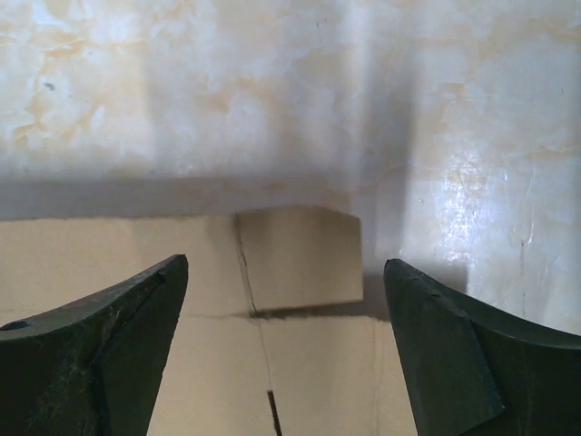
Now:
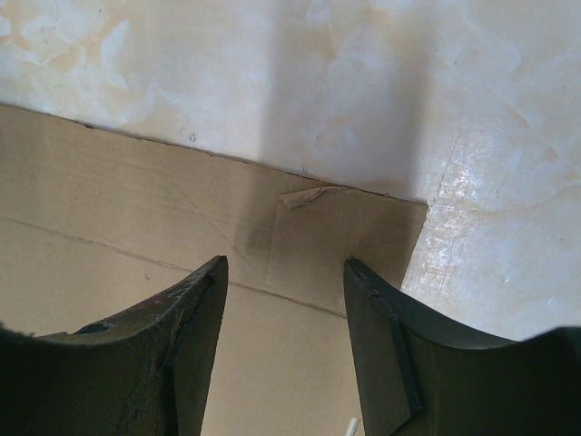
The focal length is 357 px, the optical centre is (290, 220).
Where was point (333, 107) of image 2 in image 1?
[233, 140]
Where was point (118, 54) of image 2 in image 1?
[100, 125]
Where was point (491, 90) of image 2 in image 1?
[323, 116]
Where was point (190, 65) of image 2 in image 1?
[143, 127]
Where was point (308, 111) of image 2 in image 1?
[218, 145]
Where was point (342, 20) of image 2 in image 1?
[227, 88]
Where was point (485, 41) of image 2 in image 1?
[311, 88]
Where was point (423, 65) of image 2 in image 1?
[280, 107]
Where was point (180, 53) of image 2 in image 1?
[136, 120]
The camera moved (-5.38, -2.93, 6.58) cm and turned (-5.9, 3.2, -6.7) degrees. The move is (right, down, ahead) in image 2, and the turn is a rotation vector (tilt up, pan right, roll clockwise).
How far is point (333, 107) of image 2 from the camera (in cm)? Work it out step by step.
Match in image 1: (233, 140)
Lens distortion: small
Corrected for the turn = (233, 140) rotated by (5.9, -3.2, 6.7) degrees = (223, 92)
Disparity in x = 223 - 333 = -110 px
Pixels from centre = 223 - 290 = -67 px
Depth = (focal length × move right - pixels from centre × move ahead) / disparity = (357 × (-5.38) - (-67) × 6.58) / (-110) = (-1920.66 - (-440.86)) / (-110) = -1479.8 / (-110) = 13.5 cm
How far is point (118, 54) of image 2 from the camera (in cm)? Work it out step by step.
Match in image 1: (100, 125)
Lens distortion: small
Corrected for the turn = (100, 125) rotated by (5.9, -3.2, 6.7) degrees = (81, 56)
Disparity in x = 81 - 118 = -37 px
Pixels from centre = 81 - 290 = -209 px
Depth = (focal length × move right - pixels from centre × move ahead) / disparity = (357 × (-5.38) - (-209) × 6.58) / (-37) = (-1920.66 - (-1375.22)) / (-37) = -545.44 / (-37) = 14.7 cm
